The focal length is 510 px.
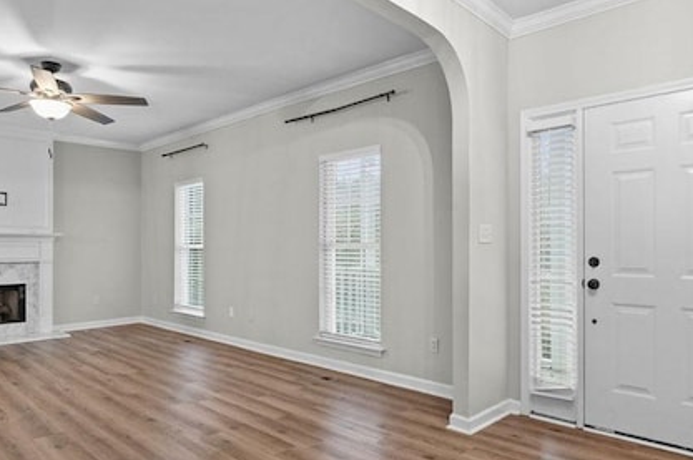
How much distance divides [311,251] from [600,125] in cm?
291

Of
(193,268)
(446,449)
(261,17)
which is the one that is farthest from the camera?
(193,268)

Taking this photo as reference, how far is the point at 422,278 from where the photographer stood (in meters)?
4.32

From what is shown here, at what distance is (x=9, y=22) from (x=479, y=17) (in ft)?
11.1

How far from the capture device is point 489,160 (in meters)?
3.68

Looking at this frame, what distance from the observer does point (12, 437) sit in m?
3.19

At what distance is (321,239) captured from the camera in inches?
204

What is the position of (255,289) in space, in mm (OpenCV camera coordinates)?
(-1091, 725, 5968)

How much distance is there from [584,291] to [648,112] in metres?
1.20

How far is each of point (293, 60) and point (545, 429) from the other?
363 centimetres

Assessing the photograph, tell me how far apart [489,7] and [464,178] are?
1.18 m

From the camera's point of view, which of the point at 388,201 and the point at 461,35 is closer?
the point at 461,35

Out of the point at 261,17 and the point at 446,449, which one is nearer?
the point at 446,449

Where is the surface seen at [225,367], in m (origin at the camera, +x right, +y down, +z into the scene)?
(-1.25, 1.42, 5.07)

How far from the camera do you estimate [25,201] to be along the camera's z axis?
6927 millimetres

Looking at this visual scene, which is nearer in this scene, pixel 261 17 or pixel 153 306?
pixel 261 17

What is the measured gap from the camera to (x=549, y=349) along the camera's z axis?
362 centimetres

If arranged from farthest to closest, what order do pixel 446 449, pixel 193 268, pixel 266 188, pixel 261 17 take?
pixel 193 268, pixel 266 188, pixel 261 17, pixel 446 449

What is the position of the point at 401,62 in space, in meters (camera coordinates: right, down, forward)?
(0.47, -1.43, 4.52)

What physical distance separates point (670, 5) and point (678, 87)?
20.1 inches

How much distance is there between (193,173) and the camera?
7.06 meters

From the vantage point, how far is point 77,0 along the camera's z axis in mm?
3531

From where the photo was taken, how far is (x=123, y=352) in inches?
230
